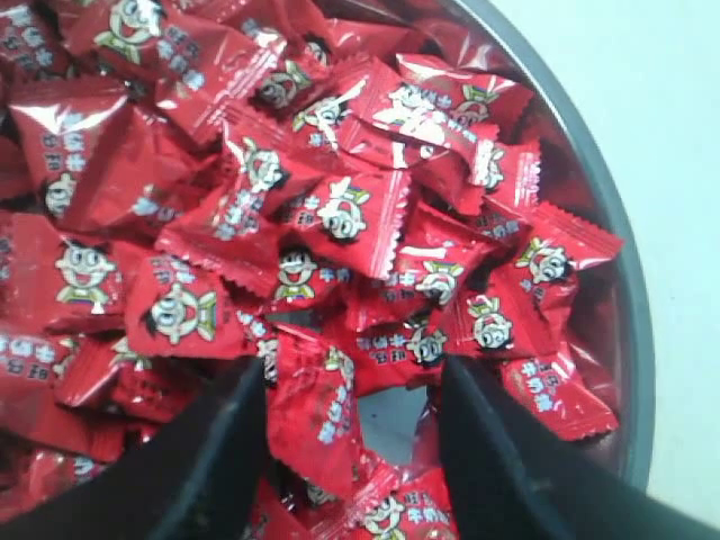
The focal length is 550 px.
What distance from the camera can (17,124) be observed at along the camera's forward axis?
129 mm

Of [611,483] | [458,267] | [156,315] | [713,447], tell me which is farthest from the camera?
[713,447]

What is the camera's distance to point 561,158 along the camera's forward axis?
16.8 centimetres

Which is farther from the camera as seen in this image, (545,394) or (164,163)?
(545,394)

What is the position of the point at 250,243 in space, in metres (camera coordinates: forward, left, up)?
(0.133, 0.026, 0.001)

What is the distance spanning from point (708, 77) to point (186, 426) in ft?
0.860

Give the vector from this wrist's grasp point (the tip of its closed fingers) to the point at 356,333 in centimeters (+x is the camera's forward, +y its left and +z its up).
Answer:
(3.9, 0.0, 0.7)

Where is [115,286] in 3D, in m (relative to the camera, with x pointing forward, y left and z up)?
(0.132, 0.057, -0.010)

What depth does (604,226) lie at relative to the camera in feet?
0.540

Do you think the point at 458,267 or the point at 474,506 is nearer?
the point at 474,506

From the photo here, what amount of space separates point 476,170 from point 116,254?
0.098 metres

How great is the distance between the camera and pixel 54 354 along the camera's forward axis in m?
0.122

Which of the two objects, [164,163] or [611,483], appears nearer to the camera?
[611,483]

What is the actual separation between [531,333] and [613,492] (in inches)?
3.90

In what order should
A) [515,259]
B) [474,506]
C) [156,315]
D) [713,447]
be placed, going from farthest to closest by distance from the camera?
[713,447] → [515,259] → [156,315] → [474,506]

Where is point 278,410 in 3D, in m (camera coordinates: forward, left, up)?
(0.134, 0.019, -0.040)

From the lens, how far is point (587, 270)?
6.66 inches

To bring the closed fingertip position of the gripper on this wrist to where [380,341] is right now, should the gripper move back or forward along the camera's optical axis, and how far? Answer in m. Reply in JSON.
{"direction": "forward", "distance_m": 0.039}

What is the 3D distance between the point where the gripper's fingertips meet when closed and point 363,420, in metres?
0.051

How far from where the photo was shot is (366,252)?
0.463 feet

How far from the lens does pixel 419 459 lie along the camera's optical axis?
0.565ft

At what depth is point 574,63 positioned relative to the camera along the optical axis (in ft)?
0.718

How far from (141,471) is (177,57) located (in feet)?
0.309

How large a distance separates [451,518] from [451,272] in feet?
0.227

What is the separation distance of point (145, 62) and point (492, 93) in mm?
93

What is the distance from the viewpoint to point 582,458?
3.07 inches

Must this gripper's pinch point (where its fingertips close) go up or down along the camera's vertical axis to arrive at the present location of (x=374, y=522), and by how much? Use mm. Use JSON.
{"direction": "down", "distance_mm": 41}
